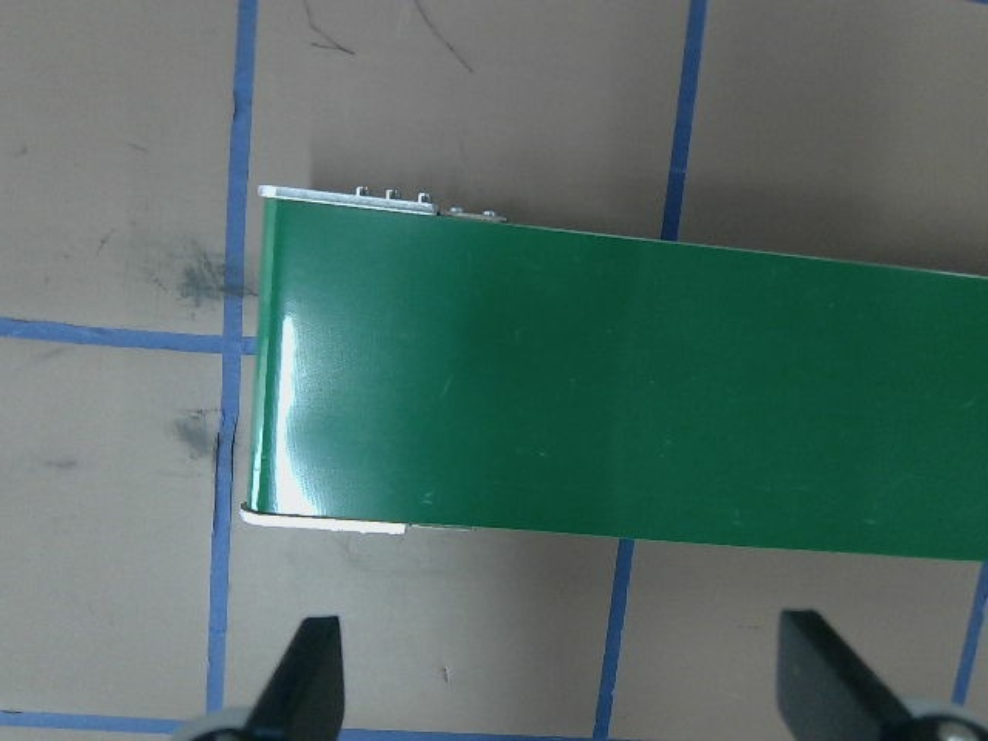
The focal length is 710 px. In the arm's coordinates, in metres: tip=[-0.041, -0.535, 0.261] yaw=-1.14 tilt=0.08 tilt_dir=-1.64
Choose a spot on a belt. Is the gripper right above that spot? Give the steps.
Belt: at (618, 388)
Where the gripper would land: (495, 433)
Gap right in the picture ≈ 0.061 m
Gap up in the picture ≈ 0.022 m
Picture right, in the arm's axes = (cos(yaw), sin(yaw)) = (cos(-1.14), sin(-1.14)) = (0.418, -0.909)
Picture up, in the arm's axes = (-sin(yaw), cos(yaw)) = (0.909, 0.418)
Move = gap right · picture right + gap up · picture up = 0.061 · (0.418, -0.909) + 0.022 · (0.909, 0.418) = (0.045, -0.046) m
Target = tip + move = (-0.041, -0.535) + (0.045, -0.046) = (0.004, -0.581) m
Length of the move = √(0.045² + (-0.046)²) = 0.064 m
Lined up (within 0.02 m)? 0.064 ≥ 0.02, so no
